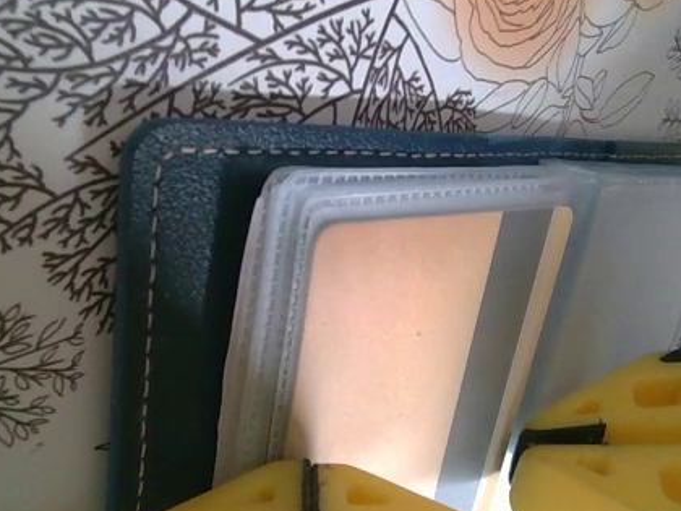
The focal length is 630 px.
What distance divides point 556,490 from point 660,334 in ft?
0.210

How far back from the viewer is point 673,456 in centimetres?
11.0

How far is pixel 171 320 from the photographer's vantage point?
0.075m

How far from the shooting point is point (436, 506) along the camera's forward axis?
0.251ft

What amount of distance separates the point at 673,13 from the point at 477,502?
0.110m

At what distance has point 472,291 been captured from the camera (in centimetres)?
10.4

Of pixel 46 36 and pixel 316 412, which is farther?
pixel 316 412

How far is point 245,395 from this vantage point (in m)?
0.081

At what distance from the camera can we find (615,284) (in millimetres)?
135

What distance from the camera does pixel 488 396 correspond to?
0.119m

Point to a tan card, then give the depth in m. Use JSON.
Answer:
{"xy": [406, 344], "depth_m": 0.098}

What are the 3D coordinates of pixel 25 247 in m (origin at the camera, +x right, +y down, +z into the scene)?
(-0.034, -0.001, 0.065)

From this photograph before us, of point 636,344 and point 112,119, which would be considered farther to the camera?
point 636,344

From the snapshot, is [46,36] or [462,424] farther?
[462,424]

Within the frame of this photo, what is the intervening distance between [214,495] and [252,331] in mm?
22

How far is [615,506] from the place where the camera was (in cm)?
10.3

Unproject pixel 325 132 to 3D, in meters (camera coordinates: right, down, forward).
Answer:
(-0.002, -0.016, 0.084)
